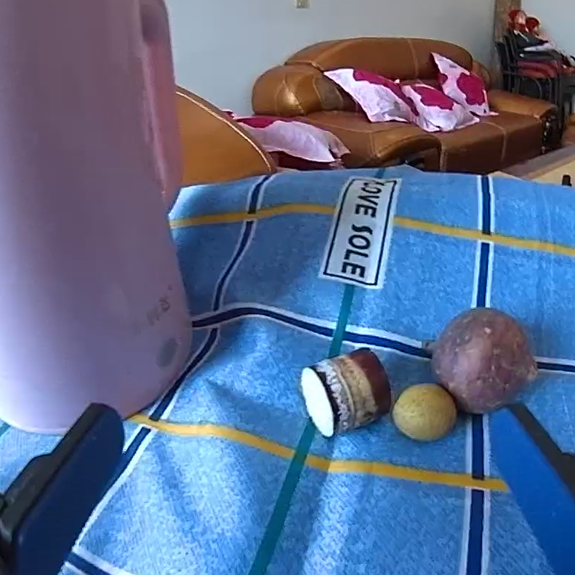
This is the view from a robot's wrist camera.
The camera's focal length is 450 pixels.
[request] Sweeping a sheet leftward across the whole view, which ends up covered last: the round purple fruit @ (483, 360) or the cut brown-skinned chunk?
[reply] the cut brown-skinned chunk
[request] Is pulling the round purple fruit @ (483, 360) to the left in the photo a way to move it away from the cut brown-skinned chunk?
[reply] no
